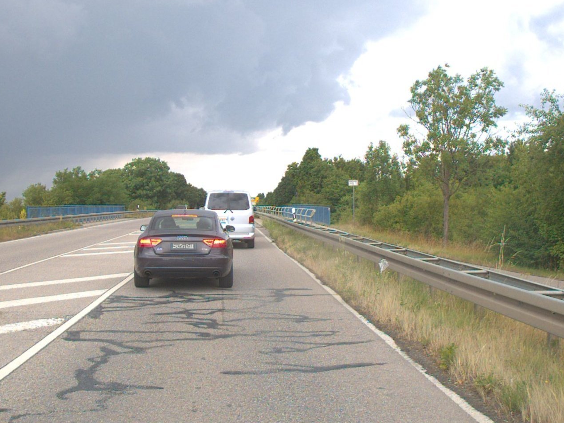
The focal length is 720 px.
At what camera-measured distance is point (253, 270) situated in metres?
16.7

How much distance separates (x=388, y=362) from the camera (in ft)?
23.5

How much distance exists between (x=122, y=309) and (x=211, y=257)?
228 centimetres

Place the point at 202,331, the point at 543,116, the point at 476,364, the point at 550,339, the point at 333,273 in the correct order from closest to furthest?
the point at 476,364, the point at 550,339, the point at 202,331, the point at 333,273, the point at 543,116

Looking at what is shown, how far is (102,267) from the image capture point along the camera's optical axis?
17.3 metres

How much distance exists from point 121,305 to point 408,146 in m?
16.9

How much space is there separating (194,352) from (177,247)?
497 centimetres

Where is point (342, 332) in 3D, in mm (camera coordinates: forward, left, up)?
(8802, -731, -1404)

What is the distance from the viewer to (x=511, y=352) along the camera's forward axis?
6480 mm

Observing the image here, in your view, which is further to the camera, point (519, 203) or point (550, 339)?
point (519, 203)

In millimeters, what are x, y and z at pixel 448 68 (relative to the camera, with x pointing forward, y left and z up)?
(27390, -6308, 5187)

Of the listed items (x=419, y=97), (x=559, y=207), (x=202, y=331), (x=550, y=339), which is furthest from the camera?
(x=419, y=97)

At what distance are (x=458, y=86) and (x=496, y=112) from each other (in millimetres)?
2091

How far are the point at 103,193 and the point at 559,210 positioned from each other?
6005 cm

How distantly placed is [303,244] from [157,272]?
34.4 ft

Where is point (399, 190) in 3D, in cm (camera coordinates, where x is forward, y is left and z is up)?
(4008, -652, 113)

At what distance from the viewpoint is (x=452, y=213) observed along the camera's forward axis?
98.0ft

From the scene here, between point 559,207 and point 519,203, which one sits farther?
point 519,203

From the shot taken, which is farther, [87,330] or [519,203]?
[519,203]

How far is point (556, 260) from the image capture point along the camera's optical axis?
19.5 meters

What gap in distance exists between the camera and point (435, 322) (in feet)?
27.0

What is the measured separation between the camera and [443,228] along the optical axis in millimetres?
29207

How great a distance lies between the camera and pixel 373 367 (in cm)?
680
